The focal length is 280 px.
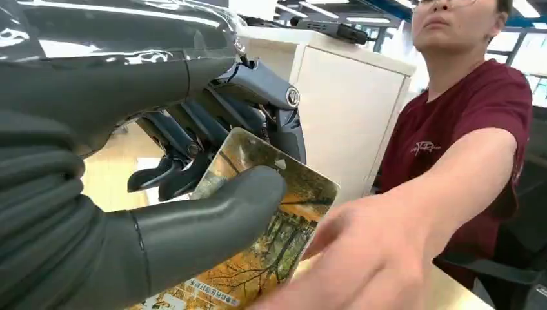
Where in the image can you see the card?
(278, 244)

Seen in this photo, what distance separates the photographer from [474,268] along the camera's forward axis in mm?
444
